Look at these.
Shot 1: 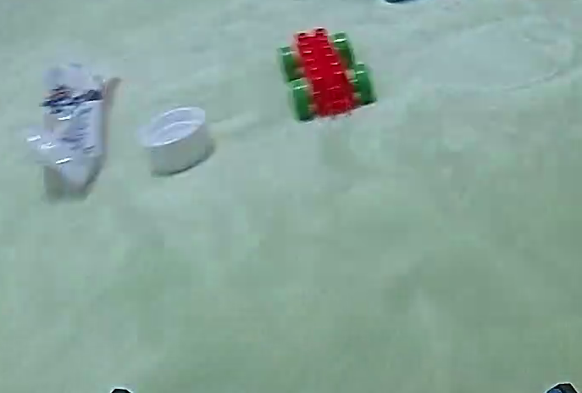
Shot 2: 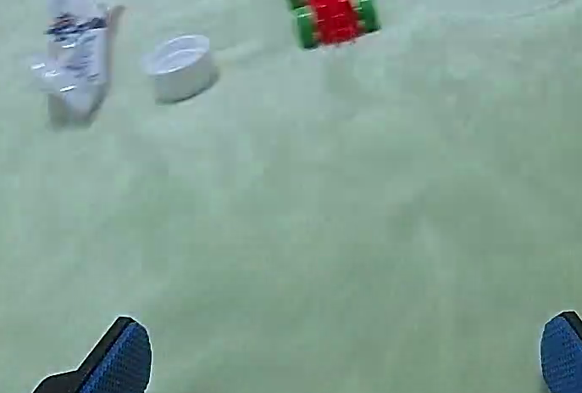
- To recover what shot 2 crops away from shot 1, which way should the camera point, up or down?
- up
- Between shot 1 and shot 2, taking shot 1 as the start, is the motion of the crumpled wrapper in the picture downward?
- no
